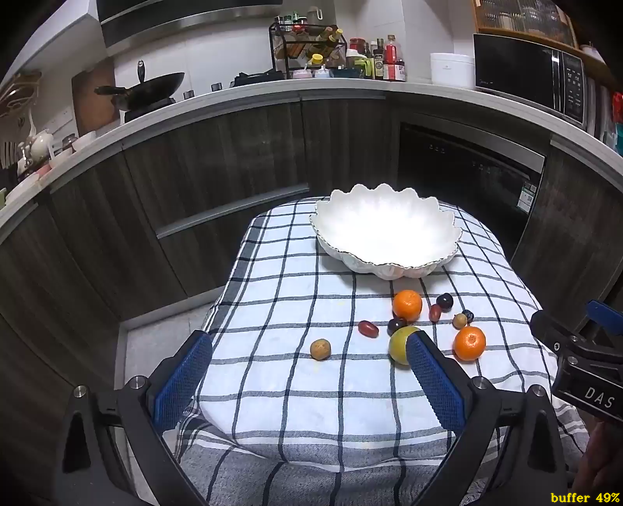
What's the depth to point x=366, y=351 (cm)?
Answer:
29
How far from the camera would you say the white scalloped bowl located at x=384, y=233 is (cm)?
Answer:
48
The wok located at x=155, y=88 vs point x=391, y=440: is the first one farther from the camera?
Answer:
Yes.
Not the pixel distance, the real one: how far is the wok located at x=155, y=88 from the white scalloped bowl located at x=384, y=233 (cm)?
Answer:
91
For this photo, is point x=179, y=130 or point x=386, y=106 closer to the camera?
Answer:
point x=179, y=130
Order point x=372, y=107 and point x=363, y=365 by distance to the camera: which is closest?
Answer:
point x=363, y=365
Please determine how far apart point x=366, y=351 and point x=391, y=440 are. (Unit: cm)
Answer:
12
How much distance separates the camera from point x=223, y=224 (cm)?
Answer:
80
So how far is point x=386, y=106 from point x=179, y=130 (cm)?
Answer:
75
